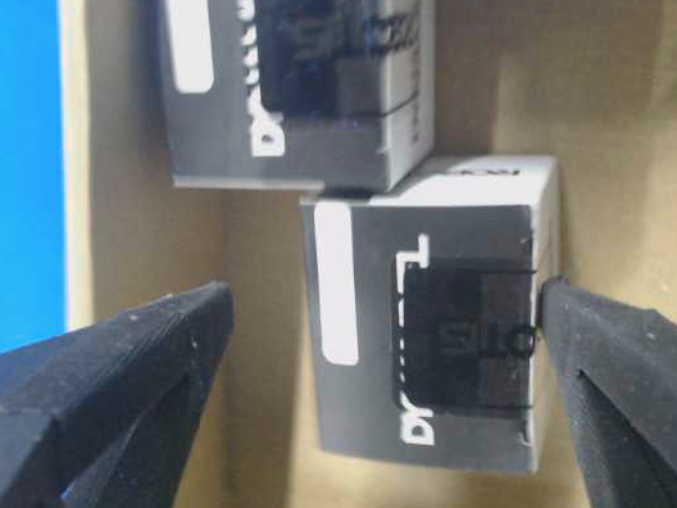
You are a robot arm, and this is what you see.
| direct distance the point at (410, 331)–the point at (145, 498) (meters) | 0.07 |
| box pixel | (432, 312) |
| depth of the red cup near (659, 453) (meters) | not in the image |
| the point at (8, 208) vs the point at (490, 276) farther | point at (8, 208) |
